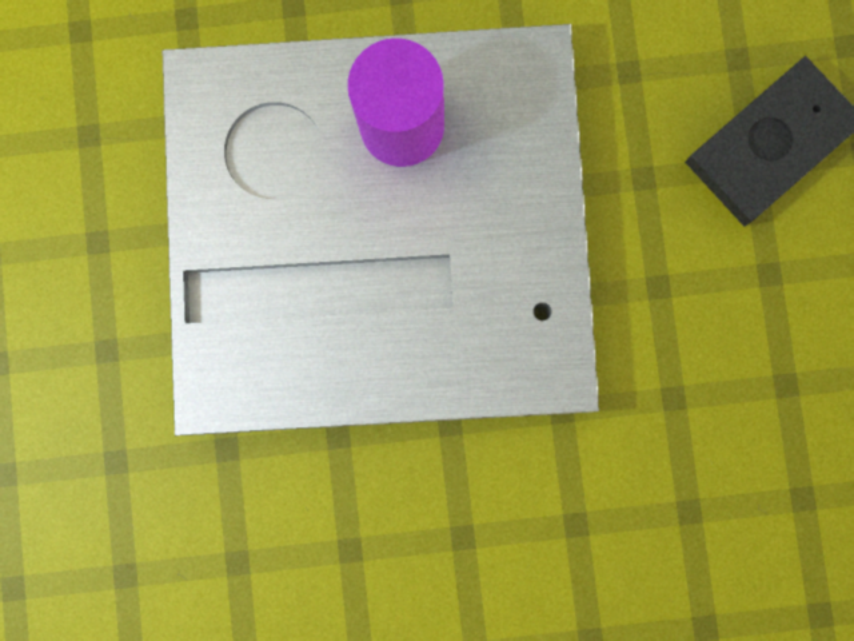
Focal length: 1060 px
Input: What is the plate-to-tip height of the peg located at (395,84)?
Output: 6cm
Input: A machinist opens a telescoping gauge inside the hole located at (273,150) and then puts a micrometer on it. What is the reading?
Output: 5cm
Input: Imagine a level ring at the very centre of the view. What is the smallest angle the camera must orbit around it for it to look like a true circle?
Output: 6°
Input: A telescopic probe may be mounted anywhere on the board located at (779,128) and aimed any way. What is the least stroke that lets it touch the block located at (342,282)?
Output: 5cm
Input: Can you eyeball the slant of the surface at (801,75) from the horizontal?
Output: 0°
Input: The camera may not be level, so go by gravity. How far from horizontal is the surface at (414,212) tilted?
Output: 0°
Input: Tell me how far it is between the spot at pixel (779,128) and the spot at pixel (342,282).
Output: 23cm
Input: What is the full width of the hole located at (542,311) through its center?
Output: 1cm
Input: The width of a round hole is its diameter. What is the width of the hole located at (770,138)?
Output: 2cm
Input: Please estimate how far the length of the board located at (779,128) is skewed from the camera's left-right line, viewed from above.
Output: 41°
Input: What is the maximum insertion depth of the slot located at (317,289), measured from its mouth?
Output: 1cm
